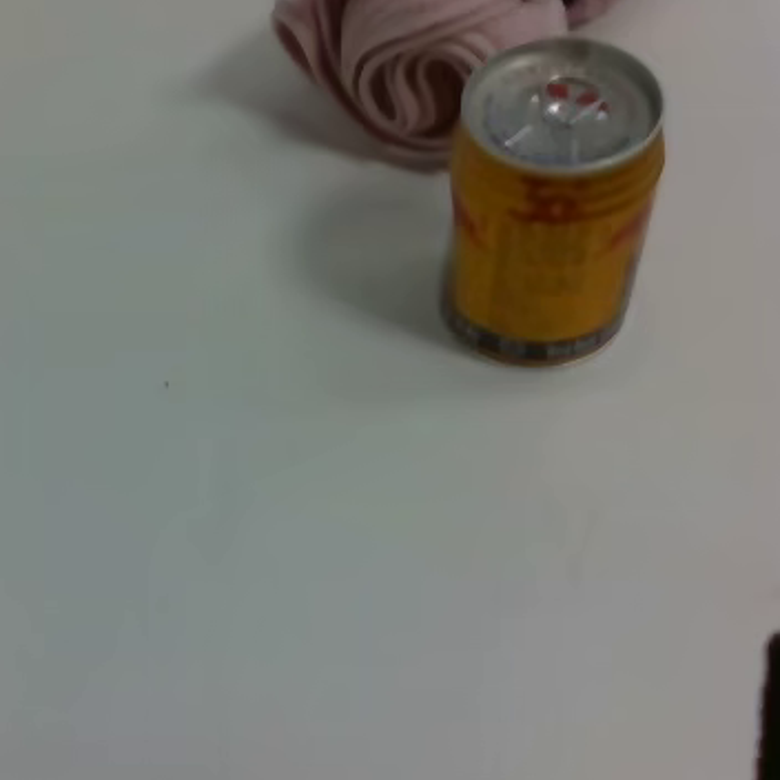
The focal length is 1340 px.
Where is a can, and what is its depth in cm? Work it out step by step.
Position in the image: (550, 202)
Edges: (529, 362), (575, 37)
Apparent size = sqrt((575 - 529)^2 + (362 - 37)^2) = 328 px
True size ≈ 10.5 cm
Distance from the camera = focal length * true size / apparent size = 1340 * 10.5 / 328 = 42.9 cm
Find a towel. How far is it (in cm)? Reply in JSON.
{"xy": [422, 12], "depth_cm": 46.8}
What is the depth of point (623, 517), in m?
0.419
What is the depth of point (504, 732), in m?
0.377
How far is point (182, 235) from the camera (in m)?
0.512
